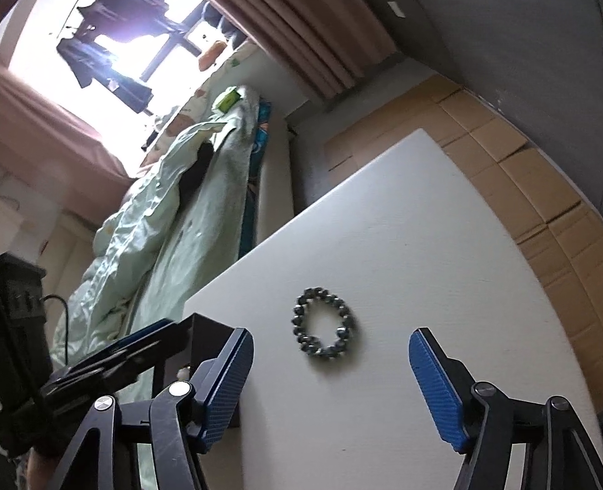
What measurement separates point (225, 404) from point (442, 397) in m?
0.069

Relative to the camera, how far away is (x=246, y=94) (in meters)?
1.226

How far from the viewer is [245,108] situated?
3.686ft

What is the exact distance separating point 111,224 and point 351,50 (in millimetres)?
1582

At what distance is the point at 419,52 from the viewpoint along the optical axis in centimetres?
100.7

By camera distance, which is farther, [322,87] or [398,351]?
[322,87]

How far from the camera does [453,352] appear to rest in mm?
139

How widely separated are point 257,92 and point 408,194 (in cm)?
151.4

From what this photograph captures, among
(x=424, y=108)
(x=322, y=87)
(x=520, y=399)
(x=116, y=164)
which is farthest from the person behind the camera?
(x=116, y=164)

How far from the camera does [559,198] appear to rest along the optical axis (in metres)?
0.441

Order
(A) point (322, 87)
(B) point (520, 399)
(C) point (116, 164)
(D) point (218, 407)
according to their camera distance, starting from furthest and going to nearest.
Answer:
(C) point (116, 164) → (A) point (322, 87) → (B) point (520, 399) → (D) point (218, 407)

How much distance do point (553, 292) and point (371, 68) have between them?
143.2 cm

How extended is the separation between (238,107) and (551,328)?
1.270 meters

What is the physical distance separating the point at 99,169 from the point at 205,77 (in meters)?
0.940

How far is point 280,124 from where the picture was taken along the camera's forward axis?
1.413 metres

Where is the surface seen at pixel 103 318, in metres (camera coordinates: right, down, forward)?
(-0.739, 0.255, 0.826)

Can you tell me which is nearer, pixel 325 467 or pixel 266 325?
pixel 325 467

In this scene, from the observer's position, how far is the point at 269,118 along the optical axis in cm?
131.6

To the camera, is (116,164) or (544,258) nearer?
(544,258)

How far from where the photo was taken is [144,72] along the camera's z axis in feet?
6.430

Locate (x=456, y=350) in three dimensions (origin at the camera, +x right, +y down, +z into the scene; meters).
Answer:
(0.089, 0.061, 0.138)

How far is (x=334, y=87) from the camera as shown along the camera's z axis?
135.3cm

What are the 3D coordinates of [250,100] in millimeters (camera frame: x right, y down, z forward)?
(-256, -693, 1218)
